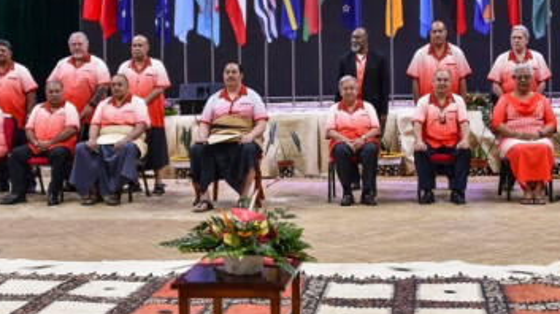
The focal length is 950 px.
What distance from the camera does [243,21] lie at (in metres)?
11.1

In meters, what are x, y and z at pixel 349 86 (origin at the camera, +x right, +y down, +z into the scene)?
(0.61, -0.62, 8.28)

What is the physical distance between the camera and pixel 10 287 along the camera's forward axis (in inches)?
195

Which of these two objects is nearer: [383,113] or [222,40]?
[383,113]

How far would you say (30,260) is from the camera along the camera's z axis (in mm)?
5730

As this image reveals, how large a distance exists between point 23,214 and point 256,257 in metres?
5.26

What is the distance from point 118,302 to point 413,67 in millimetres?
5275

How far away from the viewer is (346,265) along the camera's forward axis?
17.8ft

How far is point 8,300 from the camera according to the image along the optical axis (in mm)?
4678

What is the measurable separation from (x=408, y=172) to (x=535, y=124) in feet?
8.13

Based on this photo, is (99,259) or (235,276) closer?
(235,276)

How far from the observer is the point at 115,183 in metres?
8.58

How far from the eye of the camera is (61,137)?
28.4 ft

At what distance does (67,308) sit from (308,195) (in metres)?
4.77

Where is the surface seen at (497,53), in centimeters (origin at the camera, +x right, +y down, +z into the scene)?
(296, -141, 1286)

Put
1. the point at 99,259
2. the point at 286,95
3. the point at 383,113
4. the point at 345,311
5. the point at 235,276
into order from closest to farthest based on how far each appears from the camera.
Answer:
the point at 235,276 → the point at 345,311 → the point at 99,259 → the point at 383,113 → the point at 286,95

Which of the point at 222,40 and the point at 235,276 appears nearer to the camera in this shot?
the point at 235,276

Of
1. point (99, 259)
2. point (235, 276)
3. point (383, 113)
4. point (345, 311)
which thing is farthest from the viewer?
point (383, 113)

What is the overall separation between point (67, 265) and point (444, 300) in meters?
2.23

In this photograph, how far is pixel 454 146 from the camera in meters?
8.32

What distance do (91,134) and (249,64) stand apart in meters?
5.27

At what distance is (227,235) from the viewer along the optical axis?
325 centimetres

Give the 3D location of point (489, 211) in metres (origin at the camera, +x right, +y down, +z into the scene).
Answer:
(1.71, 0.44, 7.77)
